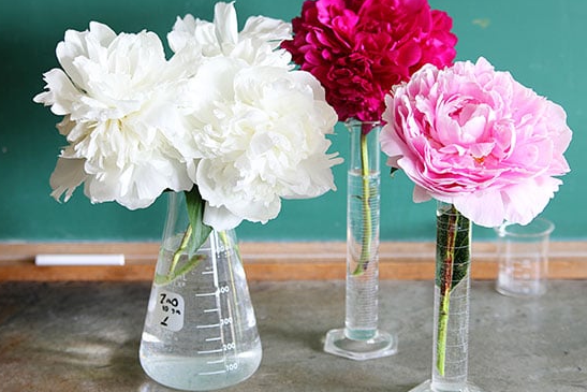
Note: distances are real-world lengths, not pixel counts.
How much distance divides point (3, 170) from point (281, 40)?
1.85 feet

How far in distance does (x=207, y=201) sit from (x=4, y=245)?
0.57 meters

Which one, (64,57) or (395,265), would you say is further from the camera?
(395,265)

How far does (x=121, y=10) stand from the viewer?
1.31 m

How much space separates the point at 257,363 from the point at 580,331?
0.43 m

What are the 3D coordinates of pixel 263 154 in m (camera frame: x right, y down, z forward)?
(-0.03, -0.04, 0.88)

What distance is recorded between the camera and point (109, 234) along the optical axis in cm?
139

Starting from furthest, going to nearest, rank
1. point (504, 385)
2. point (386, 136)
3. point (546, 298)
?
point (546, 298) → point (504, 385) → point (386, 136)

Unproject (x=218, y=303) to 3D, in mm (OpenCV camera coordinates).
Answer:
(-85, 121, 1024)

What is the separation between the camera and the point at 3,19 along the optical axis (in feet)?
4.33

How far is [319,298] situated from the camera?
1306 mm

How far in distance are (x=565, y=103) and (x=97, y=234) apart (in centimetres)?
73

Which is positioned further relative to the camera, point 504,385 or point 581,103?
point 581,103

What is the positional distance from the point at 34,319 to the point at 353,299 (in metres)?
0.45

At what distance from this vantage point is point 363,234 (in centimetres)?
109

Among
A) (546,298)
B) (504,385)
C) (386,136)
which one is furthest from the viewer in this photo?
(546,298)

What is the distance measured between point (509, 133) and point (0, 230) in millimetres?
880

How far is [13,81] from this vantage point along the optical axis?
4.39 feet

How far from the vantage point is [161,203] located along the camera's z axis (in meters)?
1.37

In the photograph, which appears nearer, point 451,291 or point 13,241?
point 451,291

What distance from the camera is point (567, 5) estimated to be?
1280 mm

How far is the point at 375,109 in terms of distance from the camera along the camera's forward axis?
982mm

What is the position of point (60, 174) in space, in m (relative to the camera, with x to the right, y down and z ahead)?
(-0.25, -0.02, 0.96)
